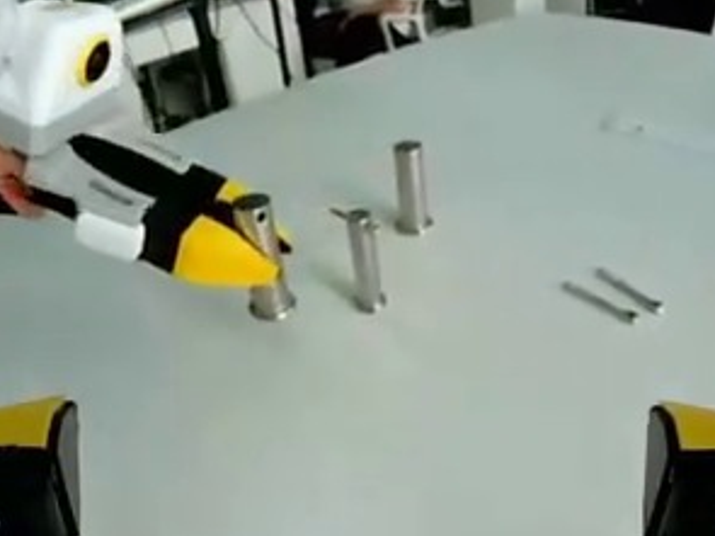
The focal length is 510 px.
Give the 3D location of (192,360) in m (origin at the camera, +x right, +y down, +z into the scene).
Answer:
(-0.094, 0.055, 0.284)

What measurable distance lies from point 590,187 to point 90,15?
367mm

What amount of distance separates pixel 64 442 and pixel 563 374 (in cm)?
22.2

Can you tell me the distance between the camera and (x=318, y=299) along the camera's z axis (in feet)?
1.042

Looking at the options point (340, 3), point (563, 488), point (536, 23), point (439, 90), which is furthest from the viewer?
point (340, 3)

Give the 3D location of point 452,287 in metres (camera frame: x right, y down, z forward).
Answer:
(0.057, 0.013, 0.310)

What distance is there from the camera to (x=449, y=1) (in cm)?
327.2

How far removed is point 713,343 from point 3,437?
0.989ft

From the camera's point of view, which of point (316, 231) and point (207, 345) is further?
point (316, 231)

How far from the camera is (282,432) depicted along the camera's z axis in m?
0.238

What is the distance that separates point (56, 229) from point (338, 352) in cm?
33.3

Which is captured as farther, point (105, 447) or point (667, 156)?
point (667, 156)

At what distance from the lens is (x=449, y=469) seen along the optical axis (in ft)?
0.689

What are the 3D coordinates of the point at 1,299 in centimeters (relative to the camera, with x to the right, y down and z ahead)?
(-28.7, 3.7, 34.8)

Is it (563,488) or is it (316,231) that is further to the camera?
(316,231)

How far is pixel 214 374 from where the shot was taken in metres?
0.274

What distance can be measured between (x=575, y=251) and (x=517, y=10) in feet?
10.873

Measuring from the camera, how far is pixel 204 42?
884 millimetres

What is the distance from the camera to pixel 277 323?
11.94 inches

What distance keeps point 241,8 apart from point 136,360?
1998 millimetres

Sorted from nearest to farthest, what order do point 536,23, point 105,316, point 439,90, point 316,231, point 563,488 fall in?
point 563,488 < point 105,316 < point 316,231 < point 439,90 < point 536,23

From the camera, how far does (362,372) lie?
0.265m

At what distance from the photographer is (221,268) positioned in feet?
0.749
